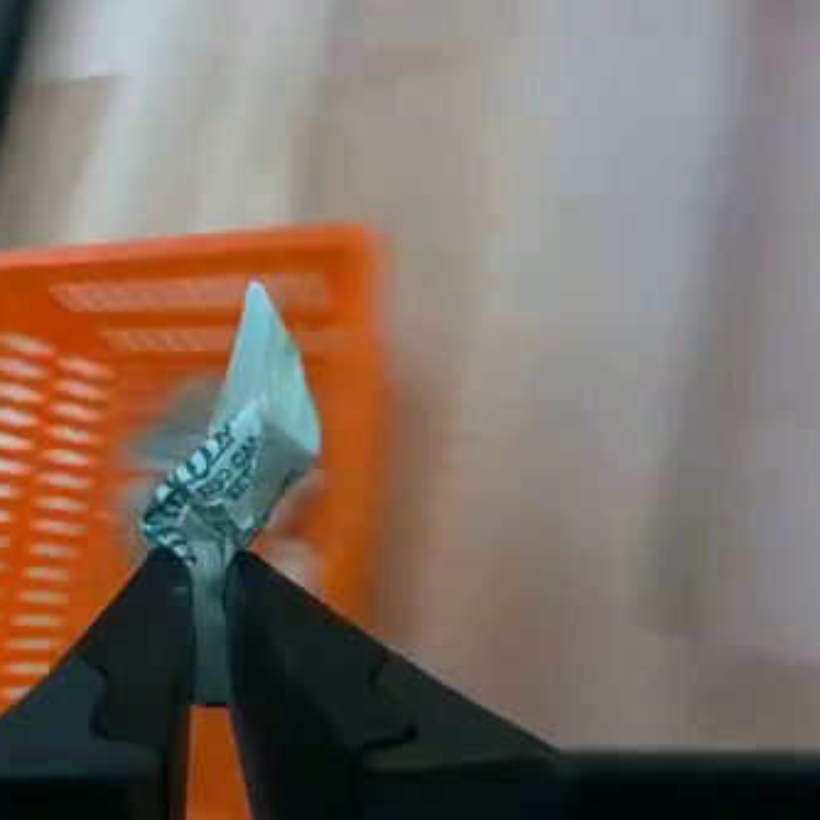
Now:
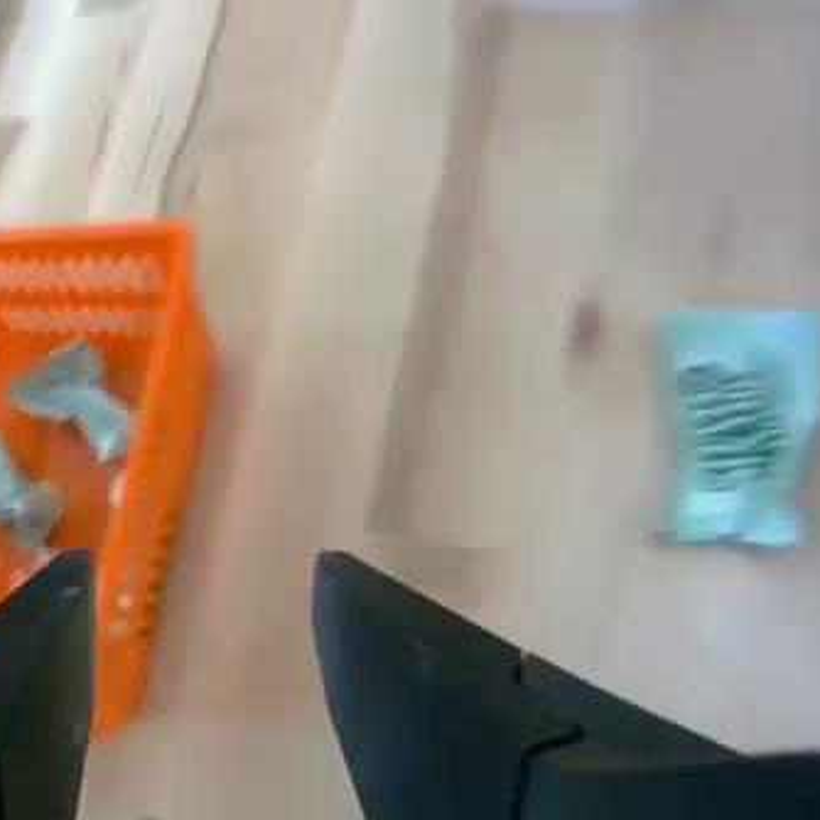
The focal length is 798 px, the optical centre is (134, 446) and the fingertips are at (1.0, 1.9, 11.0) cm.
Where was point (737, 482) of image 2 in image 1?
out of view
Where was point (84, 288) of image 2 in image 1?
[222, 305]
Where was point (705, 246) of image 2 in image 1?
out of view
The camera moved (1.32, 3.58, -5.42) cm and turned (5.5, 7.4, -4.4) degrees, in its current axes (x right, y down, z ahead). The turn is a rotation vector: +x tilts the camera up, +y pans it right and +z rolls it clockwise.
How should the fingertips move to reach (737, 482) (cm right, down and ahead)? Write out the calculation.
Same point in image 1: out of view, so can't triangulate
Depth ~ 18.6 cm
Right of the camera ~ 14.2 cm
Down from the camera ~ 0.8 cm
From the fingertips = (right, down, depth) - fingertips = (14.2, 0.8, 18.6) - (1.0, 1.9, 11.0) = (13.2, -1.1, 7.6) cm
Would the fingertips close on that exact spot? no
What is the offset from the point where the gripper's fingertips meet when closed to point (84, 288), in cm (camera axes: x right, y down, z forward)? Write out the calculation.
Same point in image 1: (222, 305)
Lens distortion: small
Corrected for the turn = (222, 305) rotated by (-5.5, -7.4, 4.4) degrees = (126, 387)
Parallax in y = 387 - 288 = 99 px
Pixels from centre = 387 - 446 = -59 px
Depth = (focal length * move down - pixels from centre * move ahead) / parallax = (798 * 3.58 - (-59) * (-5.42)) / 99 = (2856.84 - 319.78) / 99 = 2537.06 / 99 = 25.6 cm
Right of the camera = (x - centre x) * depth / focal length = (84 - 134) * 25.6 / 798 = -1.6 cm
Down from the camera = (y - centre y) * depth / focal length = (288 - 446) * 25.6 / 798 = -5.1 cm
From the fingertips = (right, down, depth) - fingertips = (-1.6, -5.1, 25.6) - (1.0, 1.9, 11.0) = (-2.6, -7.0, 14.6) cm
Would the fingertips close on that exact spot? no
